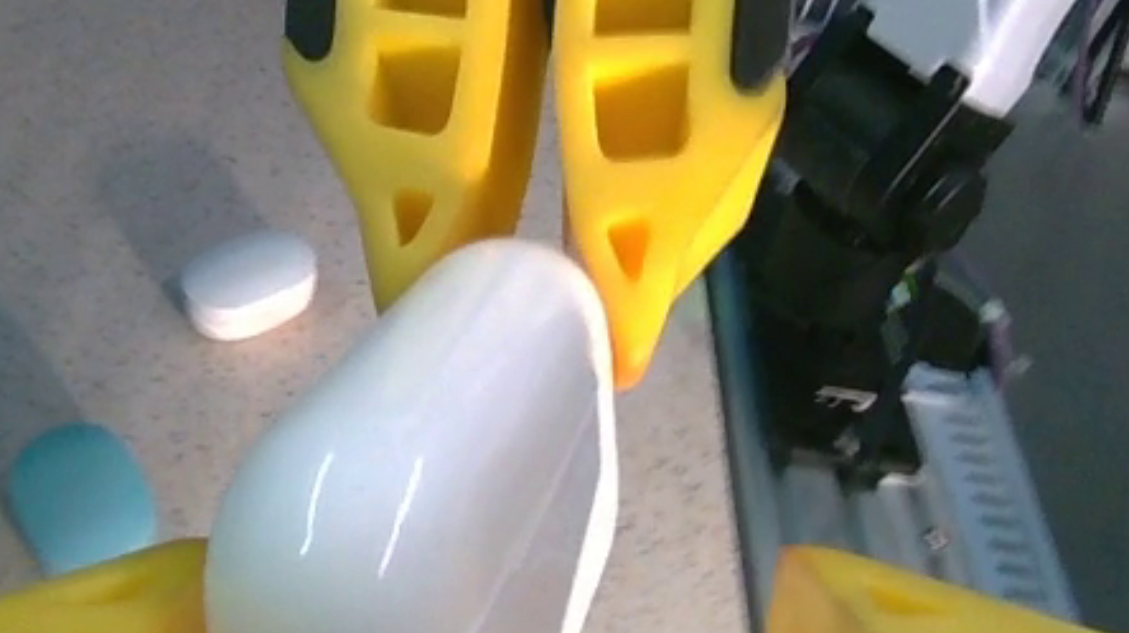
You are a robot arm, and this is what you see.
Input: Is a gripper opening of 5.6 cm wide enough to fit around the white pebble at (247, 285)?
Output: yep
Input: What camera-frame translation would place the white pebble at (247, 285) exactly where the teal pebble at (82, 491) is (left/right, up/down, forward/back)? Measure in centimeters. A rough figure will do.
Output: 4 cm to the left, 7 cm down and 8 cm back
